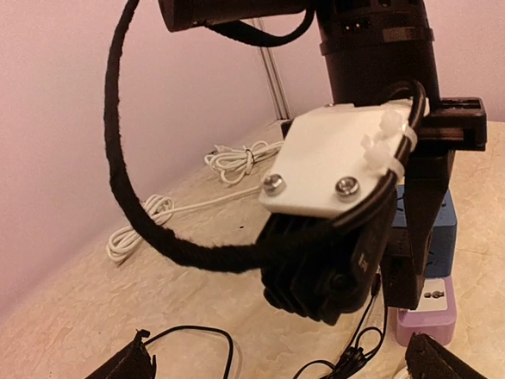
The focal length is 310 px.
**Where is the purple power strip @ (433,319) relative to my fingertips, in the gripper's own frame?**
12.0 centimetres to the right, 7.7 centimetres down, 7.9 centimetres forward

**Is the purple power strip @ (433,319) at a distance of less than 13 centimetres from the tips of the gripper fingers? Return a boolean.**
false

